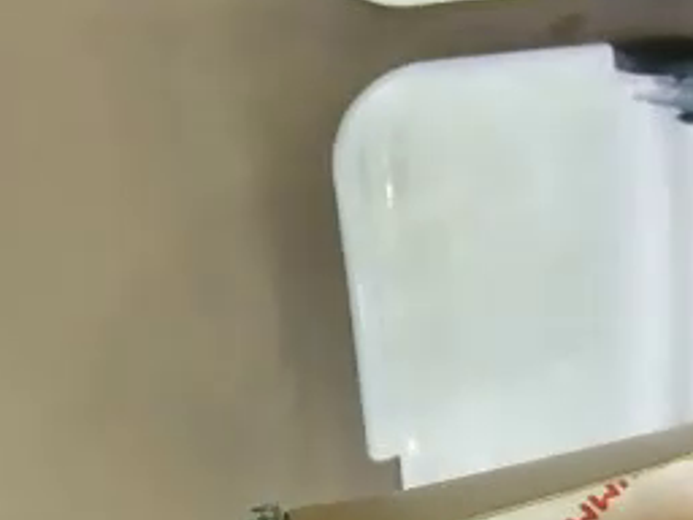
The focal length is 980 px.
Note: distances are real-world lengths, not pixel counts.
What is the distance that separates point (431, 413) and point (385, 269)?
81mm

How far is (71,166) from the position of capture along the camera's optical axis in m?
0.437

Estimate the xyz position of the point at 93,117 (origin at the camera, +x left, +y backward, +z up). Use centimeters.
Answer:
(11.4, -43.2, 6.6)

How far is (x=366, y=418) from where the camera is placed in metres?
0.452

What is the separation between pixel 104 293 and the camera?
453mm

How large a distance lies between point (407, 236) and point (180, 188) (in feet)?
0.347

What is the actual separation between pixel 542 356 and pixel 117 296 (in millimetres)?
205

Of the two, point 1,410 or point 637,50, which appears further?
point 1,410

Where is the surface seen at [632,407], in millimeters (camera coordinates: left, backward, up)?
(-144, -477, -72)

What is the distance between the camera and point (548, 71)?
0.416 m

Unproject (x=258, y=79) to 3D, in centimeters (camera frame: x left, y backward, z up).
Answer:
(3.8, -43.4, 8.1)

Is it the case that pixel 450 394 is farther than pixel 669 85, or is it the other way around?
pixel 450 394

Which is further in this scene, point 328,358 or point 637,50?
point 328,358

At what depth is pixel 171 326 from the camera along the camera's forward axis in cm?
45.9

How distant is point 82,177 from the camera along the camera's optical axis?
43.9 centimetres

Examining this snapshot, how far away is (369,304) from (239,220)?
7.1 centimetres

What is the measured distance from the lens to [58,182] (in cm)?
43.9

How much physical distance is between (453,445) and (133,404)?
0.519ft

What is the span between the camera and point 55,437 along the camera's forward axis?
0.469m

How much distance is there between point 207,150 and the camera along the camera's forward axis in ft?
1.443
